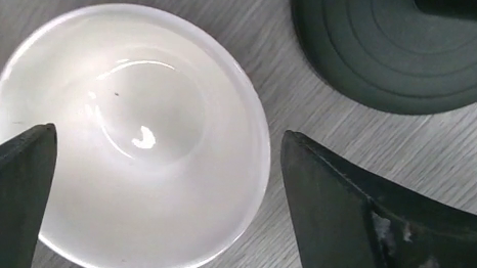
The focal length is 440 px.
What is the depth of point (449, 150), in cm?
21.3
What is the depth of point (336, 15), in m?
0.196
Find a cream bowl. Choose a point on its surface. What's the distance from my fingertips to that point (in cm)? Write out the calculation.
Where the fingertips would meet: at (165, 140), depth ≈ 14.9 cm
Cream bowl: at (147, 109), depth ≈ 23.5 cm
Forward = object depth - fingertip depth = 23.5 - 14.9 = 8.6 cm
Right of the fingertips ≈ -1.1 cm
Down from the fingertips ≈ -0.7 cm
Total distance = √(forward² + right² + down²) = √(8.6² + (-1.1)² + (-0.7)²) = 8.7 cm
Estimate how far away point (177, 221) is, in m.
0.202
